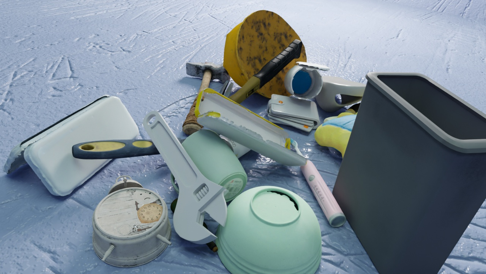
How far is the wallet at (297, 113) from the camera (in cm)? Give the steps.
Edges: (267, 105), (320, 119)
Actual span across the line of sight ≈ 12.3 cm
Span in the image = √((320 - 267)² + (119 - 105)²) = 55 px
Focal length ≈ 350 px
Depth = focal length · actual span / span in the image = 350 · 12.3 / 55 = 78.3 cm
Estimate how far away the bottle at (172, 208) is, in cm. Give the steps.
Edges: (171, 202), (217, 248)
Actual span across the line of sight ≈ 9.2 cm
Span in the image = √((217 - 171)² + (248 - 202)²) = 65 px
Depth = focal length · actual span / span in the image = 350 · 9.2 / 65 = 49.5 cm
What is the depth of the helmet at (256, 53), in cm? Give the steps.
Edges: (264, 10), (264, 96)
Actual span across the line of sight ≈ 22.1 cm
Span in the image = 96 - 10 = 86 px
Depth = focal length · actual span / span in the image = 350 · 22.1 / 86 = 89.9 cm
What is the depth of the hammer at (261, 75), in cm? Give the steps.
Edges: (234, 101), (302, 43)
Actual span across the line of sight ≈ 19.4 cm
Span in the image = √((302 - 234)² + (101 - 43)²) = 89 px
Depth = focal length · actual span / span in the image = 350 · 19.4 / 89 = 76.3 cm
